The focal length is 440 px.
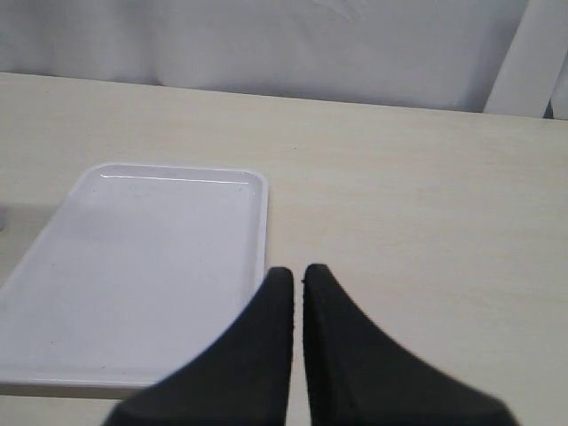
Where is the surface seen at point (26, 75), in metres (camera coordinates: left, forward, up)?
(0.411, 0.706, 0.191)

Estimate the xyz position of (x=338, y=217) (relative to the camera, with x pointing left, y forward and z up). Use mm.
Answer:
(-57, 453, -23)

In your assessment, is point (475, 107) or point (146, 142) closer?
point (146, 142)

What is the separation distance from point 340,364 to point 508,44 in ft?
2.33

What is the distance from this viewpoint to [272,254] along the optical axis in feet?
1.32

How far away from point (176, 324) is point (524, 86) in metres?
0.62

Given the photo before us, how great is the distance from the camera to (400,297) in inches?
14.52

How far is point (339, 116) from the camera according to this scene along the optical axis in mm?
661

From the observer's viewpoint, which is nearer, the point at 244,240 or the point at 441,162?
the point at 244,240

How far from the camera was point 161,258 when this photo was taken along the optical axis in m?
0.39

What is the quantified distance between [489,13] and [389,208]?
0.36 m

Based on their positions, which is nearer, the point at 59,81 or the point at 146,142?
the point at 146,142

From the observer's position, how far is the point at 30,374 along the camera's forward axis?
0.961ft

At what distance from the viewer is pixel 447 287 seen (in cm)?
38.2

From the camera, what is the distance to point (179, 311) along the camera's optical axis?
13.52 inches

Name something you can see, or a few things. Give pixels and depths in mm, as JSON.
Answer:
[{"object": "tray", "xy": [134, 267], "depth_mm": 377}]

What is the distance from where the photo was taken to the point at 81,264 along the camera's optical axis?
37.7 centimetres

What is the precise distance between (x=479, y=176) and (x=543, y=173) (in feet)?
0.29
